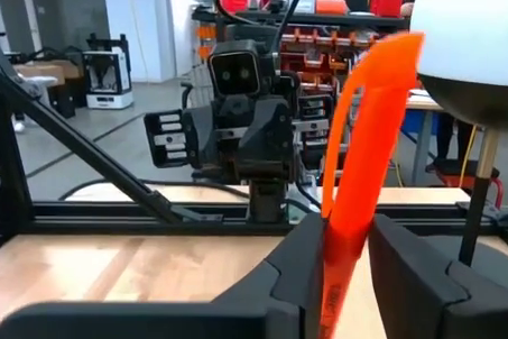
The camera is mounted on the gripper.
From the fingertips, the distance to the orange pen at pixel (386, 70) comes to 49 mm.
